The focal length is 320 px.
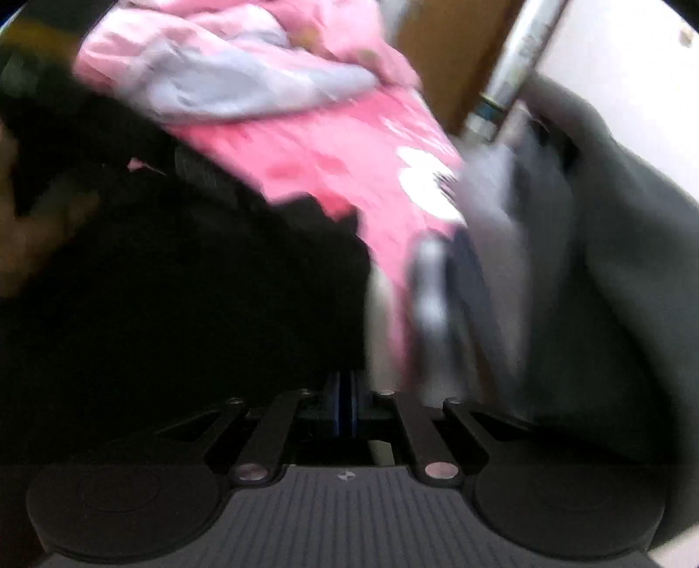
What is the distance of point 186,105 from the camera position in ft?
1.18

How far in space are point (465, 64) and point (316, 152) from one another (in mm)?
2170

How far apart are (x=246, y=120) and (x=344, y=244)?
0.35m

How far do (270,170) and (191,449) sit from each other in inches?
13.81

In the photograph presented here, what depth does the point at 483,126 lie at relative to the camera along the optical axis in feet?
8.41

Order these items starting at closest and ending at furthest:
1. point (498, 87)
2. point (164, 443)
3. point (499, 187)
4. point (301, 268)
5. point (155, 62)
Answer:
point (164, 443) → point (499, 187) → point (301, 268) → point (155, 62) → point (498, 87)

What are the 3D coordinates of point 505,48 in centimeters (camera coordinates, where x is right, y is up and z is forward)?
(117.1, 185.4, 166.9)

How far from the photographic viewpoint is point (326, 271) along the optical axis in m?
0.19

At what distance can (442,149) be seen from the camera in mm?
577

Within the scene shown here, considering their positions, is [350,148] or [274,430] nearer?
[274,430]

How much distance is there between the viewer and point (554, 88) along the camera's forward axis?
11.6 centimetres

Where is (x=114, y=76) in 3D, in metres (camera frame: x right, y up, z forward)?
(-0.349, 0.336, 0.310)

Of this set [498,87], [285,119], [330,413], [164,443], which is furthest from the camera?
[498,87]

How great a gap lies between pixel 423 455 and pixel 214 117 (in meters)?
0.48

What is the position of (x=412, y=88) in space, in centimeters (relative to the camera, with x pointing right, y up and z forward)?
(23.2, 74.8, 97.1)

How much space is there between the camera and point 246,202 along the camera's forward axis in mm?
204

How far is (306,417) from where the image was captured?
8.8 centimetres

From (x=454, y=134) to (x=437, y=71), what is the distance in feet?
2.06

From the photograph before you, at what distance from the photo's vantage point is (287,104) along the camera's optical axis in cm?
43.9

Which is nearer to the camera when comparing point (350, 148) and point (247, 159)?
point (247, 159)

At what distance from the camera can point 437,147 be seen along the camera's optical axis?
57.4 cm

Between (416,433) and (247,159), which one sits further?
(247,159)

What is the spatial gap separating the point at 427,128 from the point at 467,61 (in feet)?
5.96
